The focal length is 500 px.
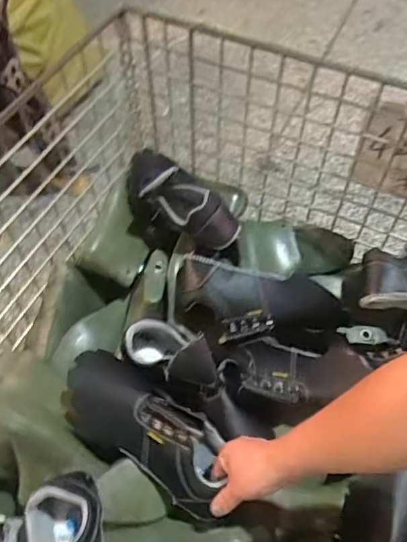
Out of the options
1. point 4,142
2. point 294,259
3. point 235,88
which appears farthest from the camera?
point 4,142

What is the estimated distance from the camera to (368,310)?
0.874 metres

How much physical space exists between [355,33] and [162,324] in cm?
186.4

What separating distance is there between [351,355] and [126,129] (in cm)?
60.9

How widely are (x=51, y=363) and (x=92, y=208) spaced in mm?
326

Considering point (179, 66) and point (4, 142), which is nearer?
point (179, 66)

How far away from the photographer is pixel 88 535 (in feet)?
1.967

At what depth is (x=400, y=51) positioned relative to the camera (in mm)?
2283

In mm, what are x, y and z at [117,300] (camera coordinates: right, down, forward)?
(-165, 58, 970)

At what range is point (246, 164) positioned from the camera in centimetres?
95.9

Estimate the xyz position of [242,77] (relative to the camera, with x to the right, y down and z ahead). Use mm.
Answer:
(60, -303, 795)

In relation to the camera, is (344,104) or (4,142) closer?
(344,104)

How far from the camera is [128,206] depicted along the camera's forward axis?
0.963 m

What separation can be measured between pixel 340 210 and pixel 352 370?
0.323 m

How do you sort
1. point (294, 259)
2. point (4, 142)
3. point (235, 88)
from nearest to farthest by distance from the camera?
point (235, 88) → point (294, 259) → point (4, 142)

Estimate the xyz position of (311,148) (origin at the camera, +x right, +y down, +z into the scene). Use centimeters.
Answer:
(18.3, -20.8, 86.2)

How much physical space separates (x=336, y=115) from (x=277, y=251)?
26.1cm

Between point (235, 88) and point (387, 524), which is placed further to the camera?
point (235, 88)

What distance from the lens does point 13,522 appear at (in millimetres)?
713

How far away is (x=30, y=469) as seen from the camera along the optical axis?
2.279 ft

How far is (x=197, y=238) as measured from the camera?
2.982 ft

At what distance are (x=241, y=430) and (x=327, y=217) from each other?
439mm

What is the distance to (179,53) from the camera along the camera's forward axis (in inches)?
32.27
